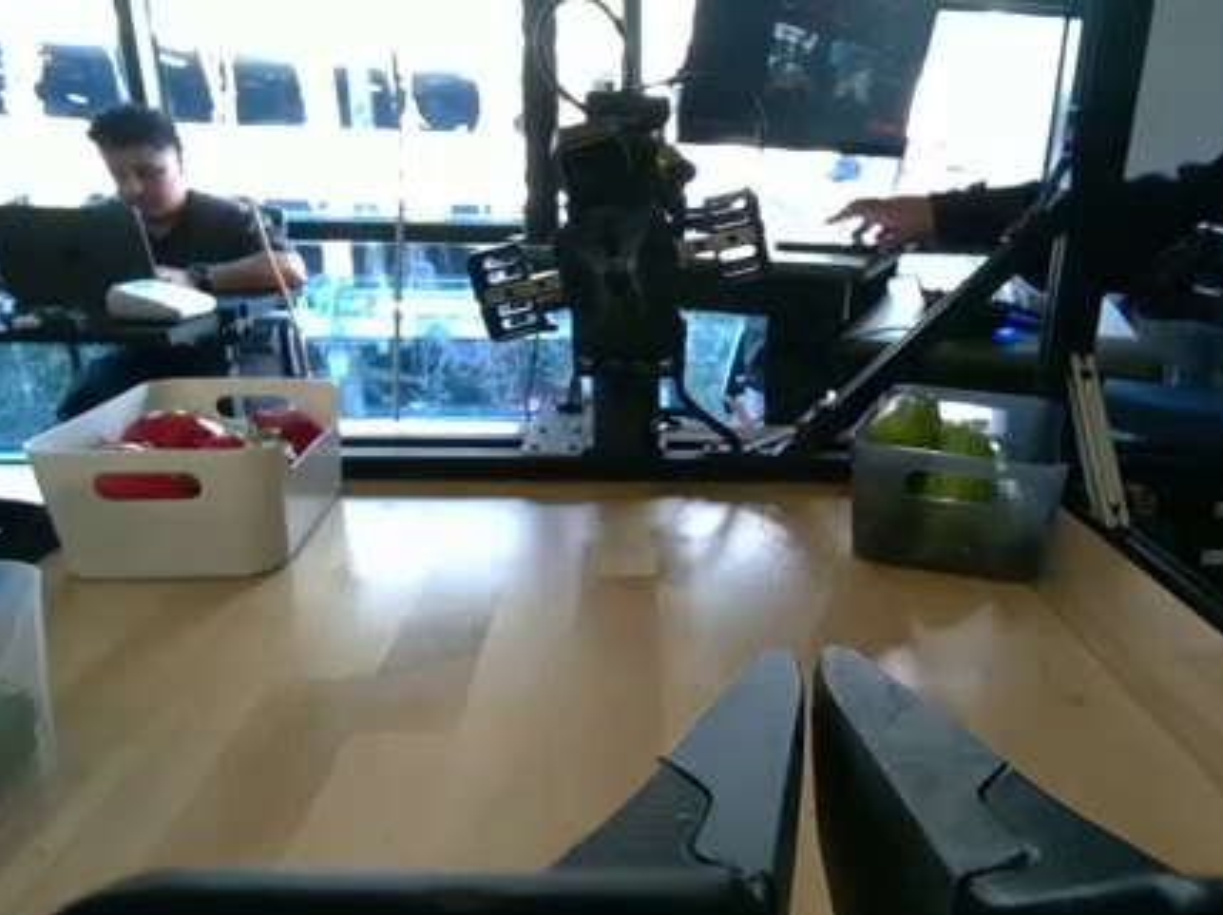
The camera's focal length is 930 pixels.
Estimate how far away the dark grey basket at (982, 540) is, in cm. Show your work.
True size ~ 13.2 cm
Edges: (852, 472), (1062, 493)
Size in pixels = sqrt((1062 - 852)**2 + (493 - 472)**2) = 211 px
Distance from the camera = focal length * true size / size in pixels = 930 * 13.2 / 211 = 58.2 cm
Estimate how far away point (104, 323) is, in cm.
197.7
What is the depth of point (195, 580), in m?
0.564
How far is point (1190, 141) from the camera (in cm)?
329.4
